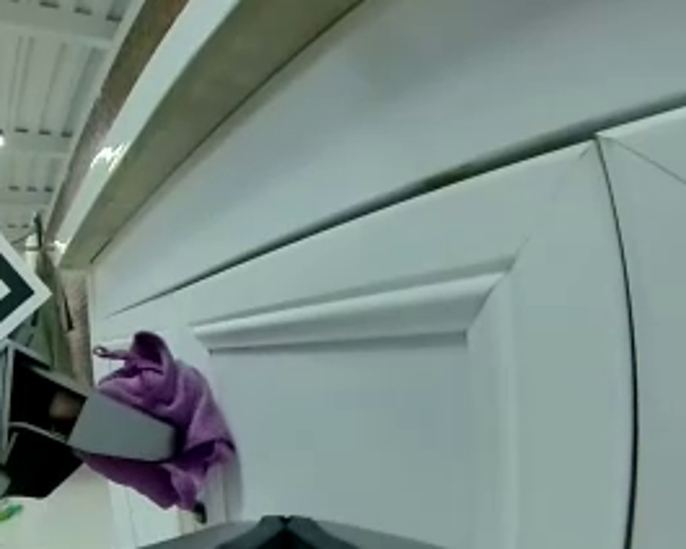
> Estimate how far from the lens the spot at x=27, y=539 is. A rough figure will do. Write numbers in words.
eight hundred seventy-nine millimetres
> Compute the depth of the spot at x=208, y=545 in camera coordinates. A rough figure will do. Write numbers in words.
seventy-seven millimetres
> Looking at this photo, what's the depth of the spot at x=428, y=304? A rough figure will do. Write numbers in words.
one hundred thirty-eight millimetres
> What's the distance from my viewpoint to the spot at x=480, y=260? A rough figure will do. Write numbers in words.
one hundred twenty-five millimetres
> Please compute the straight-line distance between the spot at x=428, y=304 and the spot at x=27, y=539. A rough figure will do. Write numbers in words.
one thousand five hundred eighty-one millimetres
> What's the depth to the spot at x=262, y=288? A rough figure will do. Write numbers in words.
two hundred seven millimetres
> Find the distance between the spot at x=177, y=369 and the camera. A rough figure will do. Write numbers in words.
two hundred twenty-five millimetres
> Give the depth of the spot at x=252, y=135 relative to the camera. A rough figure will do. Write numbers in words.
two hundred nineteen millimetres
